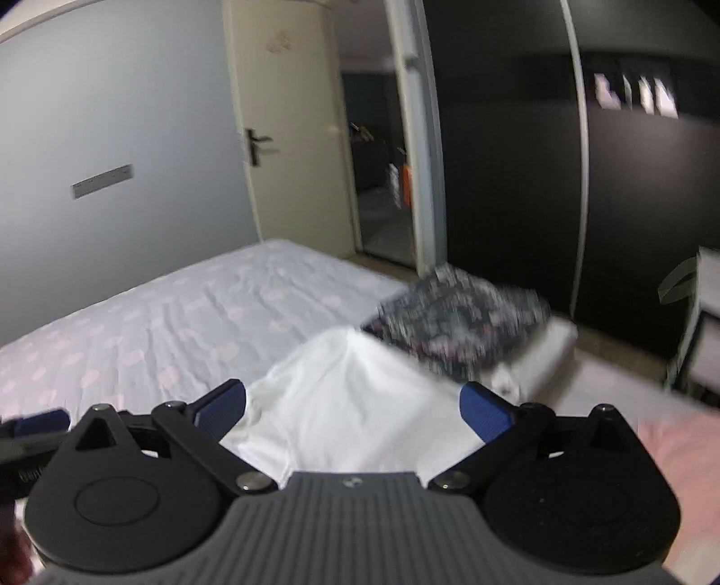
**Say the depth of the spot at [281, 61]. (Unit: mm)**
1937

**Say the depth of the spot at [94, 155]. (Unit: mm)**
1427

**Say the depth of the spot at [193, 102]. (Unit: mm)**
1720

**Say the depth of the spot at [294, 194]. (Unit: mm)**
2357

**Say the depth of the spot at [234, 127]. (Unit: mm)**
1949

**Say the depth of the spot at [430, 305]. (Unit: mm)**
532

